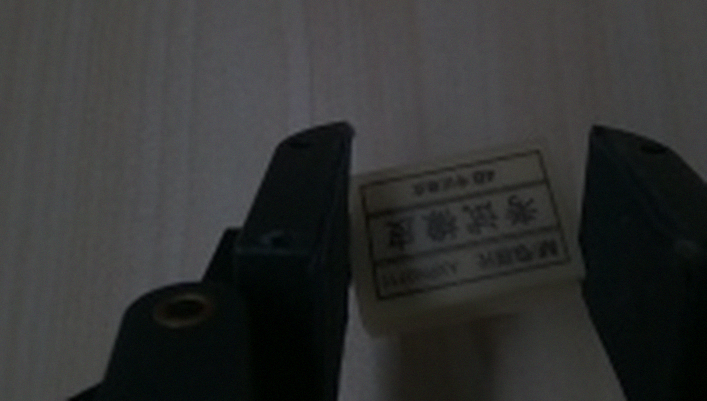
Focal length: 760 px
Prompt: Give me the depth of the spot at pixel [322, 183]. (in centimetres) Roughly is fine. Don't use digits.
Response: Nine centimetres.

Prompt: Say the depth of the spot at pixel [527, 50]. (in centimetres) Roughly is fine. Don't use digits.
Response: Fourteen centimetres.

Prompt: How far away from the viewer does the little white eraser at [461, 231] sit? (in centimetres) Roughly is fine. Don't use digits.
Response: Twelve centimetres.

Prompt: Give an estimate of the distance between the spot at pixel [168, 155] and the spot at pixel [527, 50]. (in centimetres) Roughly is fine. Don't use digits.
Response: Seven centimetres.

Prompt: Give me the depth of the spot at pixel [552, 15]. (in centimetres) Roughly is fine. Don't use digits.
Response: Fourteen centimetres.

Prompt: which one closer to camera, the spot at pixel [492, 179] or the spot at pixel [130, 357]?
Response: The spot at pixel [130, 357].

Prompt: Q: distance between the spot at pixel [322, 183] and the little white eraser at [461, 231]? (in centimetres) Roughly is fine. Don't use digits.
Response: Four centimetres.

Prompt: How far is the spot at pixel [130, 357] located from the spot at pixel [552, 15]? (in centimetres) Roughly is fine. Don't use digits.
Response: Eleven centimetres.

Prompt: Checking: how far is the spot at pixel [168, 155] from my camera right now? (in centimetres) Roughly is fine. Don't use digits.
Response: Fifteen centimetres.

